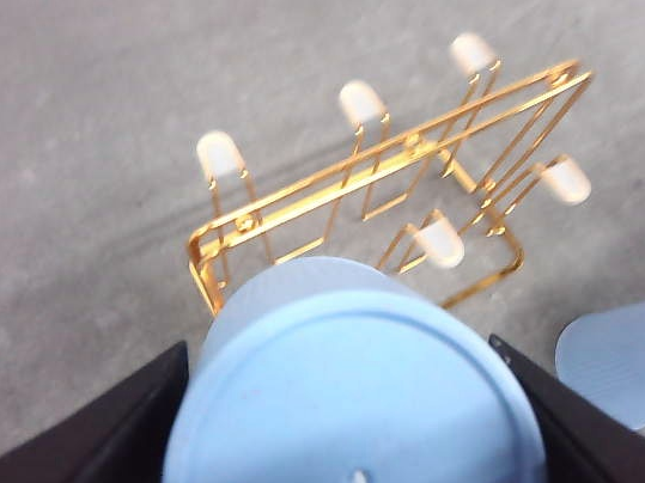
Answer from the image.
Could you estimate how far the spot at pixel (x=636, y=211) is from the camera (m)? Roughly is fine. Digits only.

0.46

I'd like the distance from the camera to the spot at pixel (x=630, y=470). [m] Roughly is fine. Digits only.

0.08

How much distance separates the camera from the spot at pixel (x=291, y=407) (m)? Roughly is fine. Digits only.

0.09

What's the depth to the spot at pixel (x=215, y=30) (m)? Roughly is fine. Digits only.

0.50

